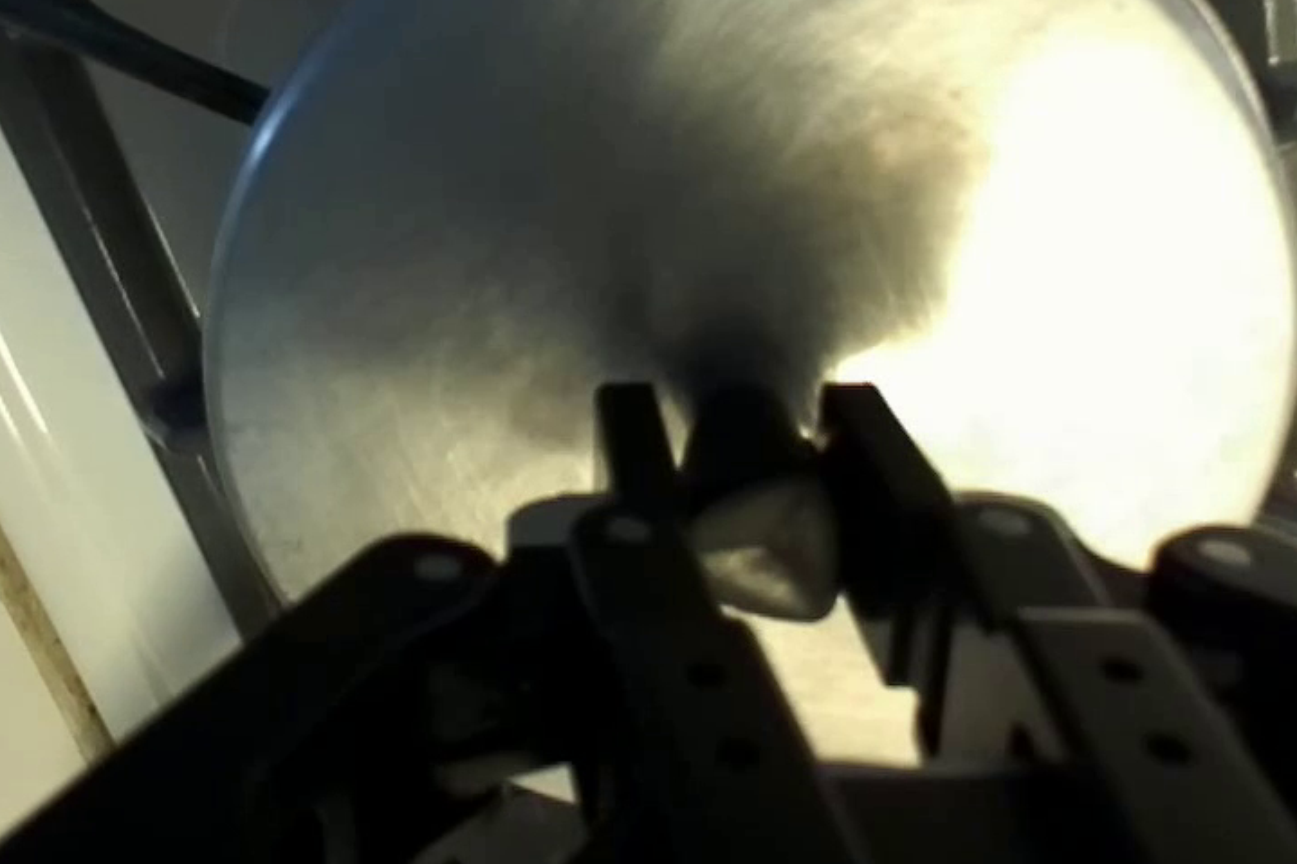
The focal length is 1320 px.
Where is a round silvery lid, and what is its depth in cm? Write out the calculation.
Pixel: (776, 116)
Endpoints: (226, 218), (1277, 176)
Size in the image = √((1277 − 226)² + (218 − 176)²) = 1052 px
Real size ≈ 14.4 cm
Distance = focal length × real size ÷ size in the image = 1320 × 14.4 ÷ 1052 = 18.1 cm
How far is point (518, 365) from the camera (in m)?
0.191
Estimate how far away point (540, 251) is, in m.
0.185
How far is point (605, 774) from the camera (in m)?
0.107
